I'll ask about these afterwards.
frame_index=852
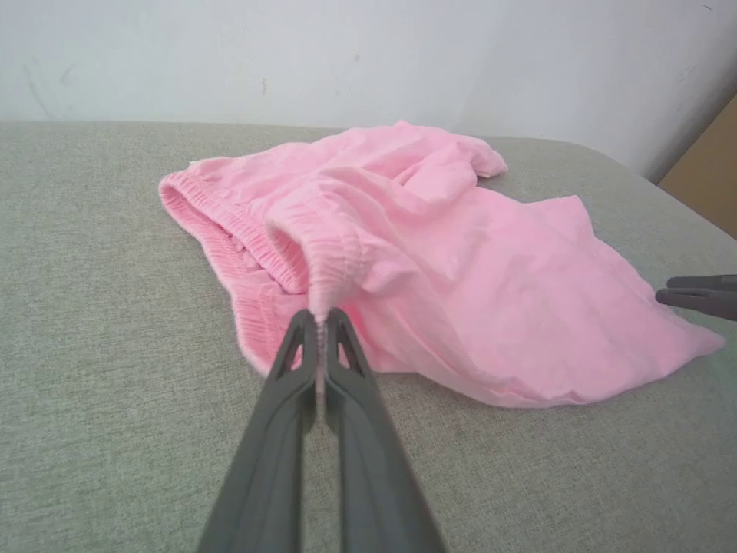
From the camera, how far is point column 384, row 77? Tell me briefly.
Point column 384, row 77 sits about 57.0 centimeters away.
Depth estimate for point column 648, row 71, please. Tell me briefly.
About 78.4 centimeters.
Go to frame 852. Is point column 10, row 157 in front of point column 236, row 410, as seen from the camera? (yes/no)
No.
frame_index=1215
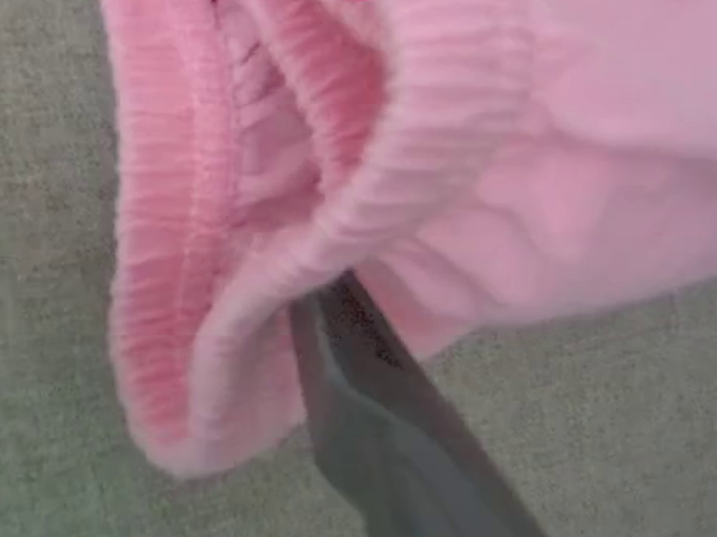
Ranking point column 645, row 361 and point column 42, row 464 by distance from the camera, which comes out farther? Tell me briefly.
Probably point column 645, row 361.
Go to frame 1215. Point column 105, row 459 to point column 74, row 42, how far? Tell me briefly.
It comes to 6.2 centimeters.
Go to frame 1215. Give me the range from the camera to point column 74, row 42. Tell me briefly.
The depth is 11.4 centimeters.
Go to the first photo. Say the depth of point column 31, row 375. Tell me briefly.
Around 13.9 centimeters.
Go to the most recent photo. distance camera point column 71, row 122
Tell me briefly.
I'd say 11.2 centimeters.
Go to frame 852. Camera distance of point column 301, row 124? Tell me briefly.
56.5 centimeters or so.
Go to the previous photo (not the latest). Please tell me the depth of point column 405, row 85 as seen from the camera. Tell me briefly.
Roughly 59.6 centimeters.
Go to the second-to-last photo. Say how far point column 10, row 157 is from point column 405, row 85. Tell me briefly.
approx 52.4 centimeters
